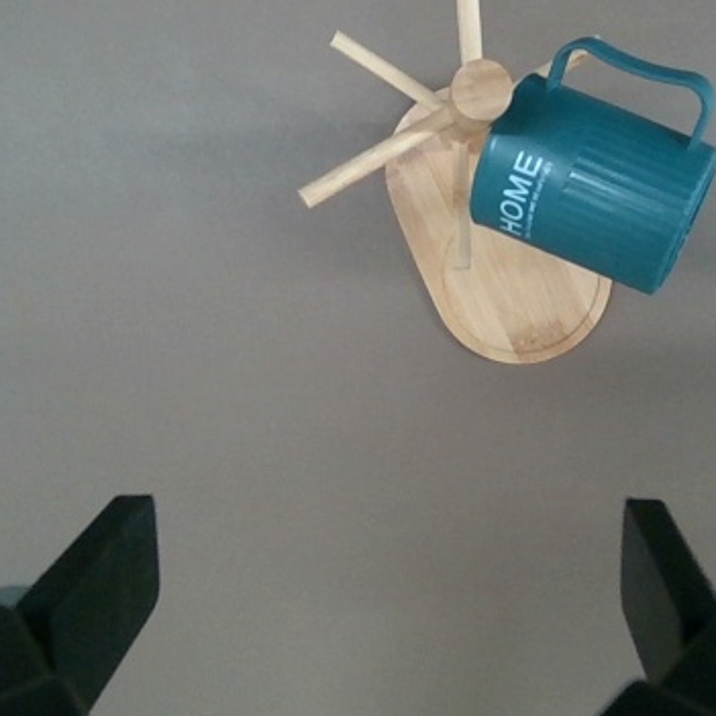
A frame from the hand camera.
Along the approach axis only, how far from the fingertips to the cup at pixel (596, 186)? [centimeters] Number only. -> 19.5
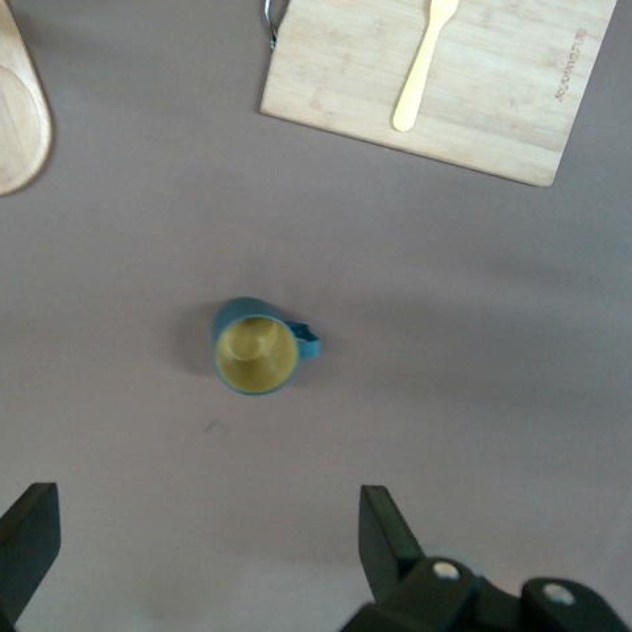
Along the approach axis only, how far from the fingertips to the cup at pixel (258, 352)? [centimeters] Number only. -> 40.0
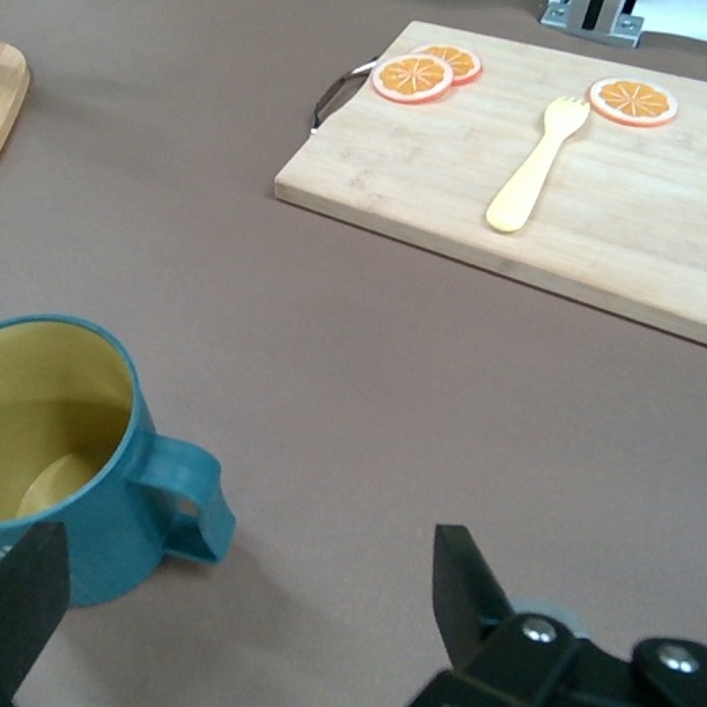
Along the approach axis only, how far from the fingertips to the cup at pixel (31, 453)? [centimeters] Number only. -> 12.1
